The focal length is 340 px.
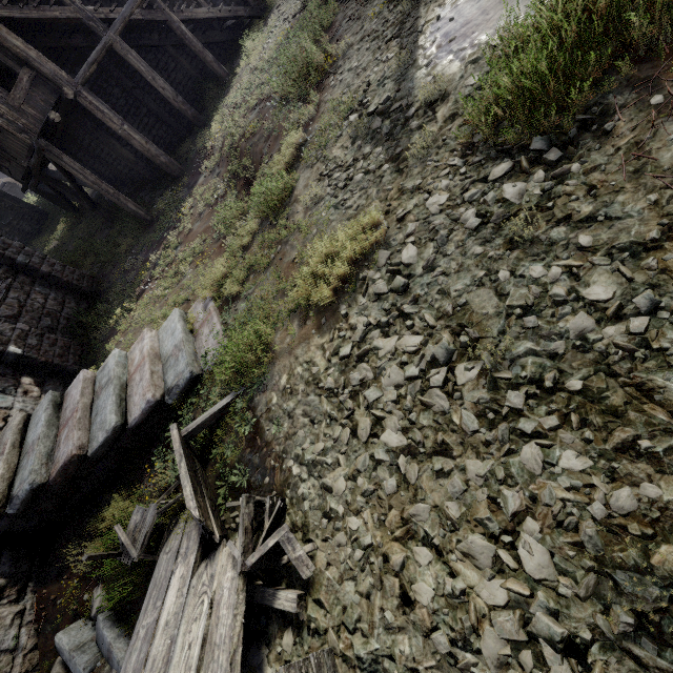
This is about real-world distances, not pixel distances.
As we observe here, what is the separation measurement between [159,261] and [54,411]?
585cm

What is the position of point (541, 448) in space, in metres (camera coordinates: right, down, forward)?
(1.47, 0.81, 2.42)

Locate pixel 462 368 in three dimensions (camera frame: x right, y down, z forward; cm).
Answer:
(112, 29, 300)

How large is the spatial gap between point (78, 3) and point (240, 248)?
11622mm

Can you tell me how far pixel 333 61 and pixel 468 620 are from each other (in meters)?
9.99

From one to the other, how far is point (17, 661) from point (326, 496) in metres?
5.84

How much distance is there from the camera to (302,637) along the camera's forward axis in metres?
3.01

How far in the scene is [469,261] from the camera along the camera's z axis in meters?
3.40

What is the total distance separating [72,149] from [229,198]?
12.5 meters

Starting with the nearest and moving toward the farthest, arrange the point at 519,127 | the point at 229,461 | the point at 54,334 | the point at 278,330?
the point at 519,127 < the point at 229,461 < the point at 278,330 < the point at 54,334

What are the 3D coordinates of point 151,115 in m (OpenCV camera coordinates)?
(-8.12, -9.74, 14.81)

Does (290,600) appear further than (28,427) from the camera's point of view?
No

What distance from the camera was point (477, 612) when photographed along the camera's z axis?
229 centimetres

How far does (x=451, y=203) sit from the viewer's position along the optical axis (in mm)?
3850

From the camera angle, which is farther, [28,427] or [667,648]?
[28,427]

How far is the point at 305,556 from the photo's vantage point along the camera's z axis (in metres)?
3.20

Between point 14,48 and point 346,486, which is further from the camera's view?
point 14,48

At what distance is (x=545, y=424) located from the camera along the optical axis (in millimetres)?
2438

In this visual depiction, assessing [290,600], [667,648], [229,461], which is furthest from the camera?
[229,461]

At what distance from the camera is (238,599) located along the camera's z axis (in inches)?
121

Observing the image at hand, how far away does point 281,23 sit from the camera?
40.8 ft

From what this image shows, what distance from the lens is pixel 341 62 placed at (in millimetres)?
7477

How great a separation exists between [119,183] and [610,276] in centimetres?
2127
